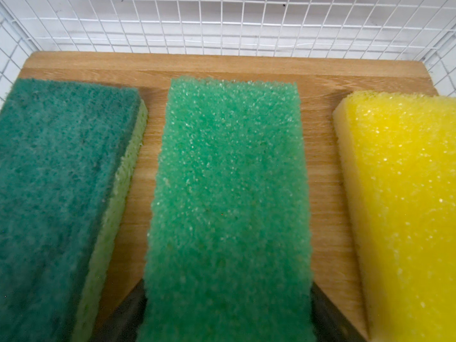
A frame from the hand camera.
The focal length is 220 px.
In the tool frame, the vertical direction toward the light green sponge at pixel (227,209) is up.
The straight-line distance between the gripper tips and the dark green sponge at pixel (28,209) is 3.5 inches.
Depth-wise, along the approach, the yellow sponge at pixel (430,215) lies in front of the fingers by 0.5 inches.
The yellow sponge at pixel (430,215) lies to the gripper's right.
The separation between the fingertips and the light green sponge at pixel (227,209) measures 1.3 inches.
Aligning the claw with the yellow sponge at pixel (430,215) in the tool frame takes 3.6 inches to the right and 1.0 inches up.
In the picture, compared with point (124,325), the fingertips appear higher.
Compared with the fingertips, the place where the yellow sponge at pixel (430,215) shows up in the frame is higher.
